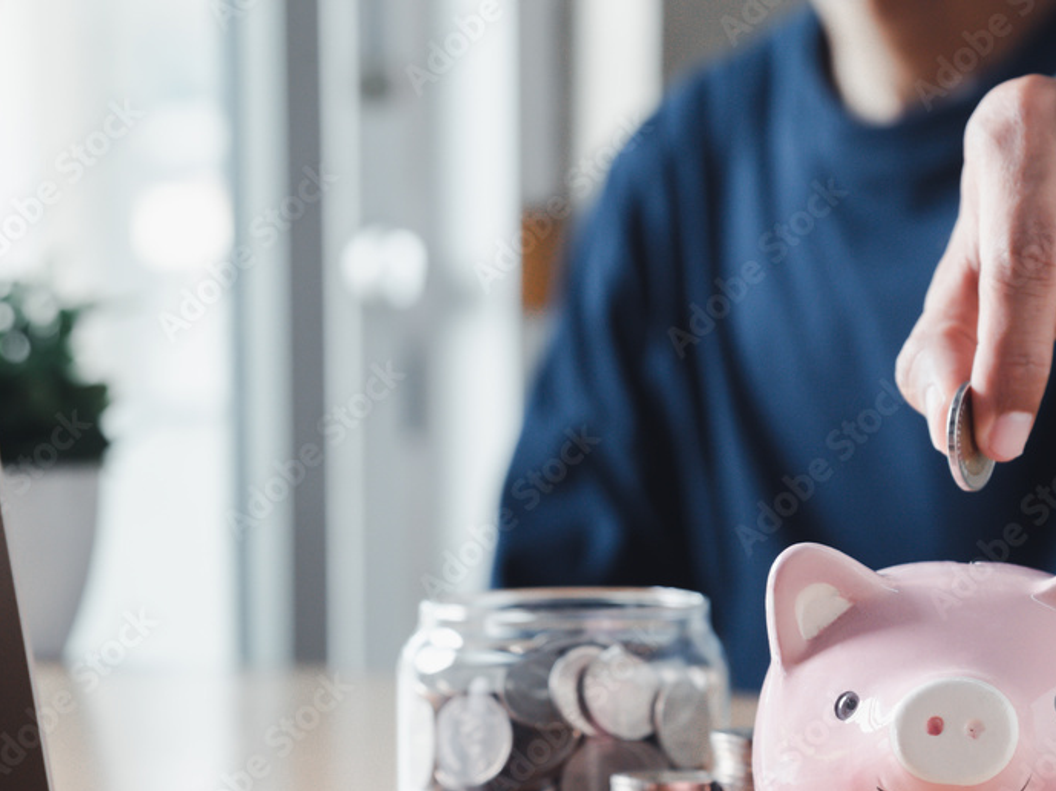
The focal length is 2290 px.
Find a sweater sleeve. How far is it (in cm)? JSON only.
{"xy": [600, 413], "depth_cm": 116.4}
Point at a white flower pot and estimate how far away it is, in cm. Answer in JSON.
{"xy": [51, 548], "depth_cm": 123.8}
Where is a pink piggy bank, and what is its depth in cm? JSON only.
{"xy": [961, 744], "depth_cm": 53.1}
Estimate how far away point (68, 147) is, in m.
1.72
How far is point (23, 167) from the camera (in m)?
1.69
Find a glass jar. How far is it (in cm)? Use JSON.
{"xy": [550, 699], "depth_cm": 64.3}
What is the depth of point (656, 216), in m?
1.23
